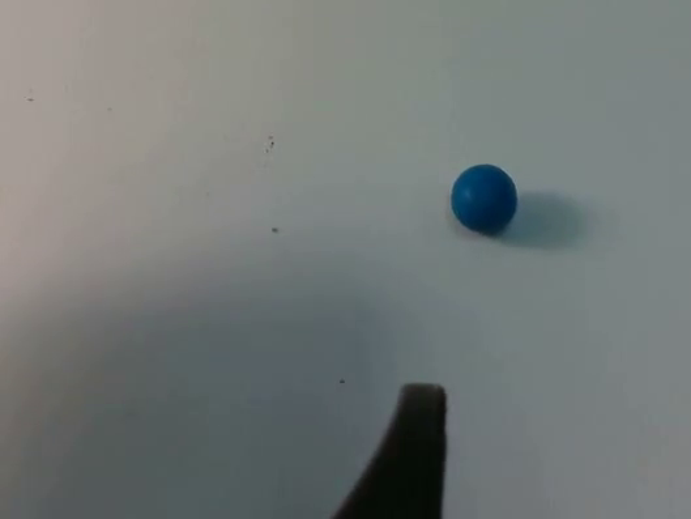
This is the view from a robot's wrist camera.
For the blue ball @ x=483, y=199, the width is 4.1 centimeters.
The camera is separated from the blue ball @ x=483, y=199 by 49.0 centimeters.
